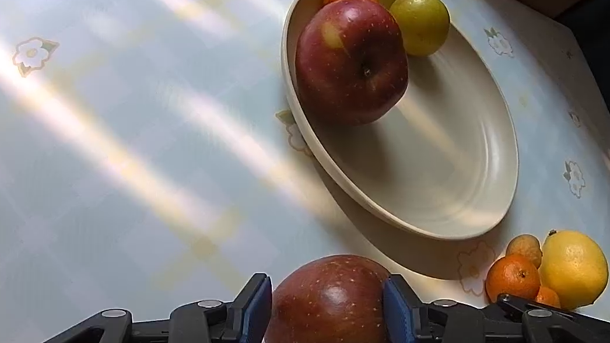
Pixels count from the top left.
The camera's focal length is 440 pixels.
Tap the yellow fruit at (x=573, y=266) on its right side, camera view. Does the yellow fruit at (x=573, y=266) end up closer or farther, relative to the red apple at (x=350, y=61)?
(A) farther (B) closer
B
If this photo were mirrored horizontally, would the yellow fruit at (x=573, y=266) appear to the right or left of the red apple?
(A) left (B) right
A
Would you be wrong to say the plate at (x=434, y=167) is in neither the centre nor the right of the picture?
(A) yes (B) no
A
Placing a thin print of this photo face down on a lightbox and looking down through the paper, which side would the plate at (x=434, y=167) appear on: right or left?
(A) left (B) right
A
